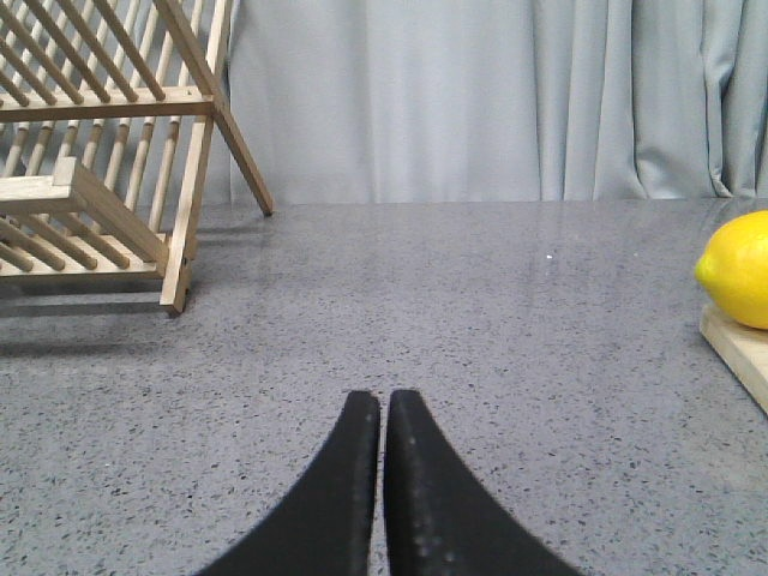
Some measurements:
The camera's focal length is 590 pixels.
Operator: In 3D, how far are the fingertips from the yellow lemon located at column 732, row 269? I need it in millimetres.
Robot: 255
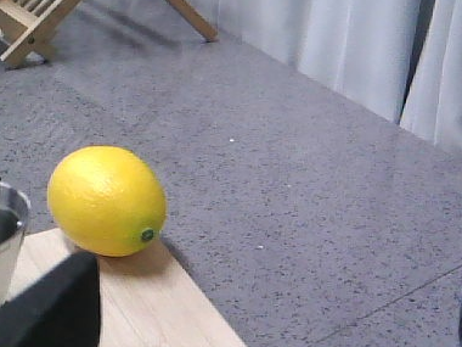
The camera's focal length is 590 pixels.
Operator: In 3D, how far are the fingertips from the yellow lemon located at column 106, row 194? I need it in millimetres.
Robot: 264
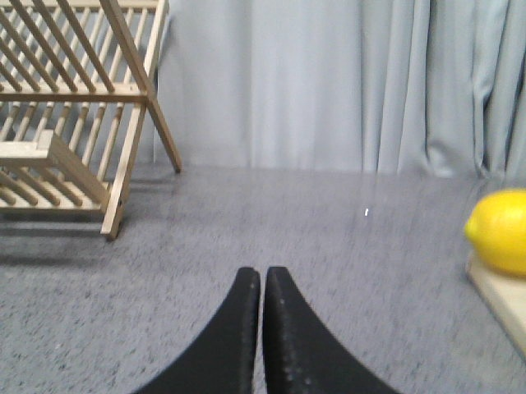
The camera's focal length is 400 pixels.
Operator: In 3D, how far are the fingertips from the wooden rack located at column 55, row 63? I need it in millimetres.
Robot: 428
